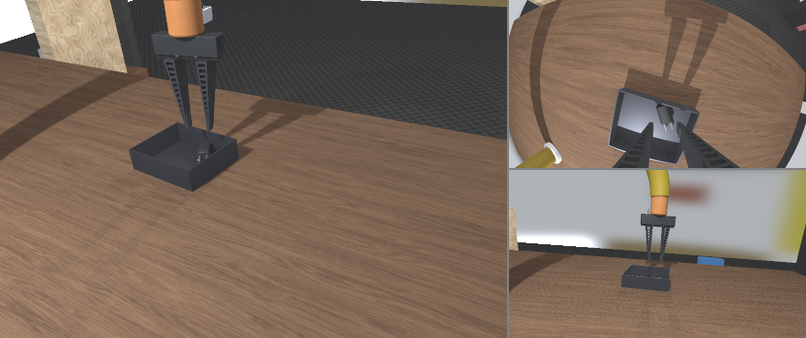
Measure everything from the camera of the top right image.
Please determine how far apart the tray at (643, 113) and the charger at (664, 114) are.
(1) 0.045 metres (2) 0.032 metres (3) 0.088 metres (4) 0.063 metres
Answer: 1
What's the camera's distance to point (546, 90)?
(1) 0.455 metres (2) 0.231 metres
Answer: 2
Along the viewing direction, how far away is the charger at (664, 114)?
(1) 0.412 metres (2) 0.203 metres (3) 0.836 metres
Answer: 2
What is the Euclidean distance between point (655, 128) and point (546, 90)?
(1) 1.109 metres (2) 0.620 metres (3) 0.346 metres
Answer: 3
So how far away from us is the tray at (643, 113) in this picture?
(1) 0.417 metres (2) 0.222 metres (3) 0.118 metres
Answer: 2
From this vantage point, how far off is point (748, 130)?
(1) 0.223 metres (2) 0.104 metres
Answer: 1
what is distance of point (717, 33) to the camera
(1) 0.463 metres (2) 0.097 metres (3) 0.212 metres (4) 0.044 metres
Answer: 3
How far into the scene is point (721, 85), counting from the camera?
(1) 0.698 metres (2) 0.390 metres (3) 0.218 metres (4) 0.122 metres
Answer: 3
